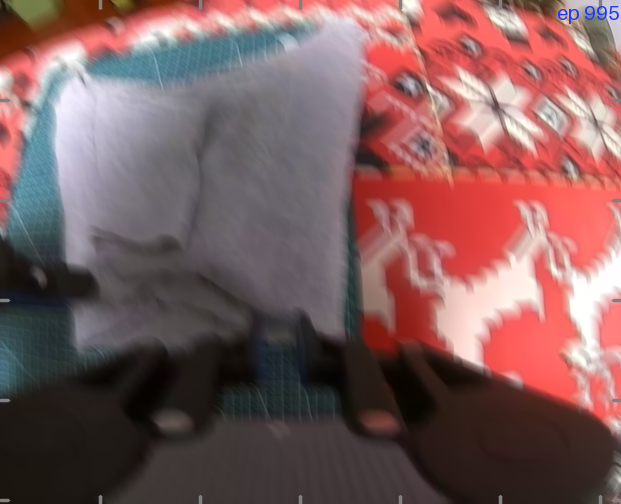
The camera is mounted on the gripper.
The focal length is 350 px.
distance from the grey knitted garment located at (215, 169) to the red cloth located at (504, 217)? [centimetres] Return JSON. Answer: {"answer_cm": 19.9}
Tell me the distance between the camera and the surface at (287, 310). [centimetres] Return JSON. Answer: {"answer_cm": 18.5}
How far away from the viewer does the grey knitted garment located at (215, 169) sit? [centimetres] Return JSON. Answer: {"answer_cm": 20.3}
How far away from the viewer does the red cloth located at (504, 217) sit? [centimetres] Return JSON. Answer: {"answer_cm": 22.2}
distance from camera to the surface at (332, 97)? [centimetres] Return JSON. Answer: {"answer_cm": 20.9}
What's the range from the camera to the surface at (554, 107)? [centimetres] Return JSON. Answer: {"answer_cm": 24.4}
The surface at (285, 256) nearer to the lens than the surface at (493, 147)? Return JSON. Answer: {"answer": true}
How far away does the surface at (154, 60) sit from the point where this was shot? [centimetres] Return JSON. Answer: {"answer_cm": 26.3}
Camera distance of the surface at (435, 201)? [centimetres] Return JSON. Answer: {"answer_cm": 22.6}
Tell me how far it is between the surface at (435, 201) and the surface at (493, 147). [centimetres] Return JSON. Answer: {"answer_cm": 7.3}
